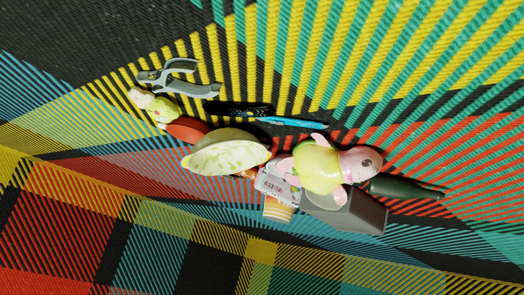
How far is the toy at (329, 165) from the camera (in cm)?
83.2
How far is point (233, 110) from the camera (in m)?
0.75
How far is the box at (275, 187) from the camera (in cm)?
116.2
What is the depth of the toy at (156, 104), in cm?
81.8
